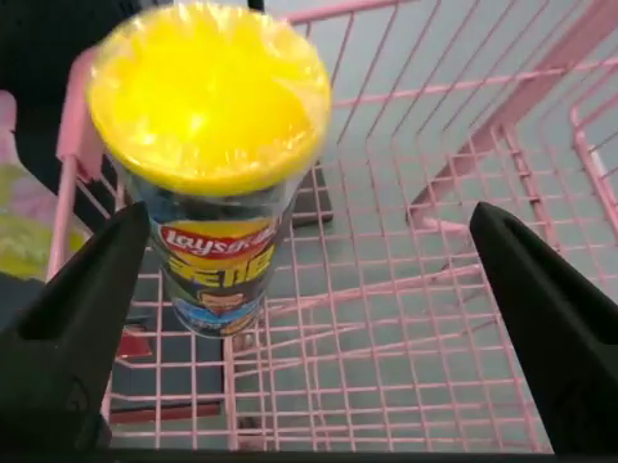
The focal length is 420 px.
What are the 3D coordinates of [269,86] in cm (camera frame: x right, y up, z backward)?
(-1.2, 4.2, -12.2)

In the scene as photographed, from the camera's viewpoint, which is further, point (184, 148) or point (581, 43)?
point (581, 43)

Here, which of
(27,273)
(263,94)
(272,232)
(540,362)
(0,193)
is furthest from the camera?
(27,273)

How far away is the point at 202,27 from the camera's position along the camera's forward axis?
0.423 ft

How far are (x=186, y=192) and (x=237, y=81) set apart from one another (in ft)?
0.117

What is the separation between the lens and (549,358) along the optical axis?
9.1 cm

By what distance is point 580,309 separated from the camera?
0.091 m

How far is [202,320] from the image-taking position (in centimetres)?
24.2

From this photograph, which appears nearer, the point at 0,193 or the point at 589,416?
the point at 589,416

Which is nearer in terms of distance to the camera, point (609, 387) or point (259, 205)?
point (609, 387)

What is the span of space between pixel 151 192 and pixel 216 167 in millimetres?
24

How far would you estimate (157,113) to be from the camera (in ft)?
0.372

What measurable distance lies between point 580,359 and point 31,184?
1.085ft

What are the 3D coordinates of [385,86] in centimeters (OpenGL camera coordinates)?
(20.8, 39.9, -119.3)

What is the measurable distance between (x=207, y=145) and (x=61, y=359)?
0.064m

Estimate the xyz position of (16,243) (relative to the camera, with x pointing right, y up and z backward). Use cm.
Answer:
(-25.4, -1.1, -34.7)

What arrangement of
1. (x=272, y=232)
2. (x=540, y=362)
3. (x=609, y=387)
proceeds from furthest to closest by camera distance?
(x=272, y=232) → (x=540, y=362) → (x=609, y=387)

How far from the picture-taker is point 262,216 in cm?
13.8

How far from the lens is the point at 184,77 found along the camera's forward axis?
12.0 cm

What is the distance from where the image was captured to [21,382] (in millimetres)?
64

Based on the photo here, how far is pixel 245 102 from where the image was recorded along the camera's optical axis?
118 mm

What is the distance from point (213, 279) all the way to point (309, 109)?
8.9 centimetres

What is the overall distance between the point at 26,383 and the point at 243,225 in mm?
82
